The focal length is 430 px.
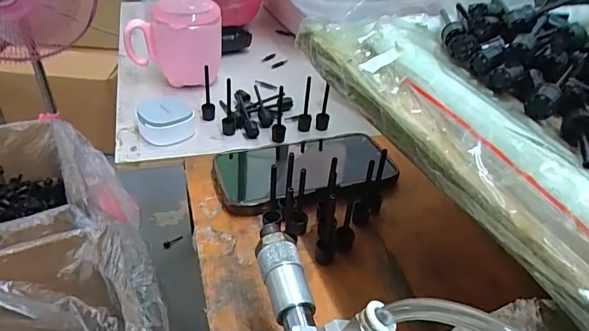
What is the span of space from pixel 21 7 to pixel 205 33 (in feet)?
1.772

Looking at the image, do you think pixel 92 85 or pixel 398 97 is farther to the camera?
pixel 92 85

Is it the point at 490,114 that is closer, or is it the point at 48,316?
the point at 490,114

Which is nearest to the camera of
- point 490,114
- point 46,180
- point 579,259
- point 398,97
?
point 579,259

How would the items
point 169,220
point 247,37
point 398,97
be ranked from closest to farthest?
point 398,97 < point 247,37 < point 169,220

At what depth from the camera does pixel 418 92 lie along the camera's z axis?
0.791 feet

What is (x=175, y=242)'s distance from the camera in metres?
1.249

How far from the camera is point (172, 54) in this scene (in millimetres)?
581

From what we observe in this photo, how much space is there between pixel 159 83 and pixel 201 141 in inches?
5.34

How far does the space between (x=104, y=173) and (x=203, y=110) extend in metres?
0.617

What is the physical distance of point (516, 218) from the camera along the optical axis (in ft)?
0.560

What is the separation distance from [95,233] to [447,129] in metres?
0.625

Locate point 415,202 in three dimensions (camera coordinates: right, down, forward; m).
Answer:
(0.112, 0.034, 0.400)

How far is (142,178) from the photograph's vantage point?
1298mm

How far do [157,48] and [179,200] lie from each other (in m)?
0.850

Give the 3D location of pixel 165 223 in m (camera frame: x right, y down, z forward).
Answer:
(-0.397, 0.179, 1.333)

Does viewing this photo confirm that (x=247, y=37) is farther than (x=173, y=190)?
No

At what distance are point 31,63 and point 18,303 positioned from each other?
0.584 metres

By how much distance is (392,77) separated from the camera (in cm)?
26.0

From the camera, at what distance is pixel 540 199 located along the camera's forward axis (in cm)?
16.9

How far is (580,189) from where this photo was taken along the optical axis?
0.536ft

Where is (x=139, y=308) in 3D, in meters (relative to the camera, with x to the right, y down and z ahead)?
(-0.207, 0.191, 0.579)

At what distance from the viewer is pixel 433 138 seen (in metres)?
0.216
